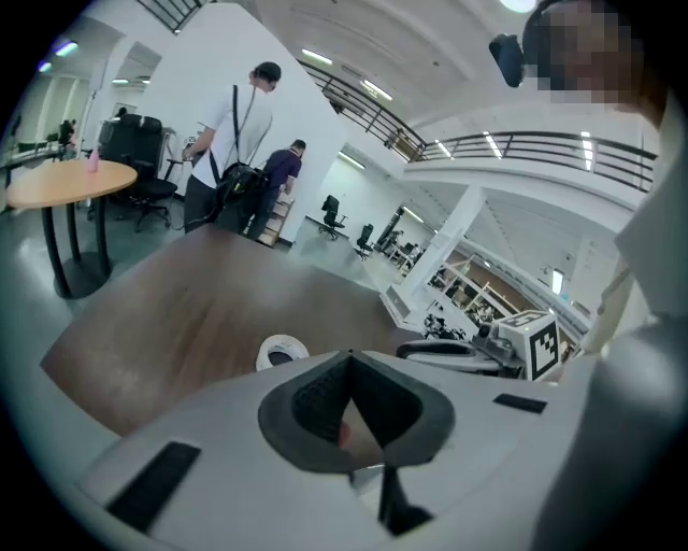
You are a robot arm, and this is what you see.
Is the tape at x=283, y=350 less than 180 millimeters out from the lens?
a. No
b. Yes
a
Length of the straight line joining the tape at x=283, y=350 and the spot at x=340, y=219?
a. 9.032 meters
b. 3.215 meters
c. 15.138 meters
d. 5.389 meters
d
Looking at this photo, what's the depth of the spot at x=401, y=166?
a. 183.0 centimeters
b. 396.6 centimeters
b
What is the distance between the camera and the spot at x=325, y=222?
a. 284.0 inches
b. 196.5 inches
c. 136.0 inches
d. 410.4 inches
b
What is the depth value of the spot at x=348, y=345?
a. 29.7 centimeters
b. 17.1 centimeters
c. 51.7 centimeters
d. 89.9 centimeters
c
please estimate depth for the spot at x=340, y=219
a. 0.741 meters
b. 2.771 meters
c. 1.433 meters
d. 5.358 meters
d
